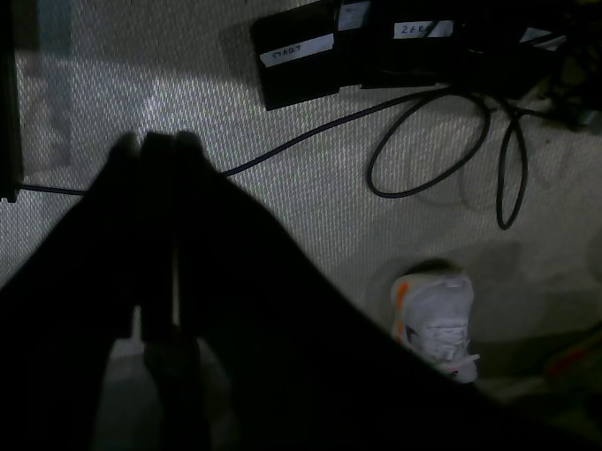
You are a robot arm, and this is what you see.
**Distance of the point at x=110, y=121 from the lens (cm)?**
55.7 cm from the camera.

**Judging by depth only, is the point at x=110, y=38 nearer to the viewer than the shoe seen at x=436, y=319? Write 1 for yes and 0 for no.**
1

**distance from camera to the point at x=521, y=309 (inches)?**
Looks like 39.8 in.

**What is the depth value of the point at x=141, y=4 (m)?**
The camera is 0.487 m from the point at x=141, y=4.

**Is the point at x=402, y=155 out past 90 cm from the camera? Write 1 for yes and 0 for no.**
0

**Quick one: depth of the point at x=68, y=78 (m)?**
Close to 0.506 m.

